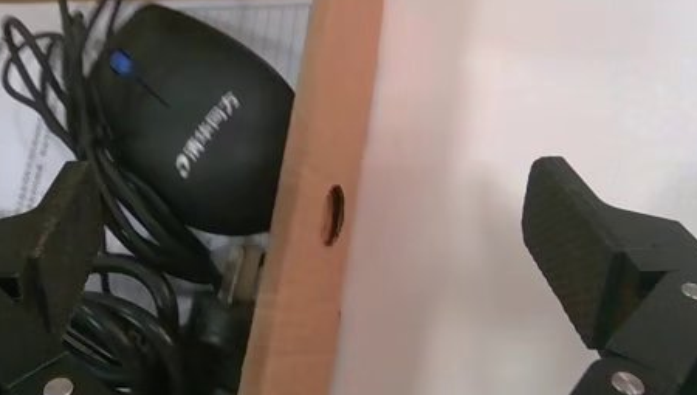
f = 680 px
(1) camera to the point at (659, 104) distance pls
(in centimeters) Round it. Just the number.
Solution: 19
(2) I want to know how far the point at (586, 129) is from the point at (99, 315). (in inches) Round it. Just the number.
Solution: 6
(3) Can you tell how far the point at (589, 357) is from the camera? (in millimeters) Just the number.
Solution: 194
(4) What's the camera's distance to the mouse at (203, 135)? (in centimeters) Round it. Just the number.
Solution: 19
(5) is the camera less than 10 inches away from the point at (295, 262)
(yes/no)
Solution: yes
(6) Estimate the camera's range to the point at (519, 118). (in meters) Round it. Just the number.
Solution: 0.21
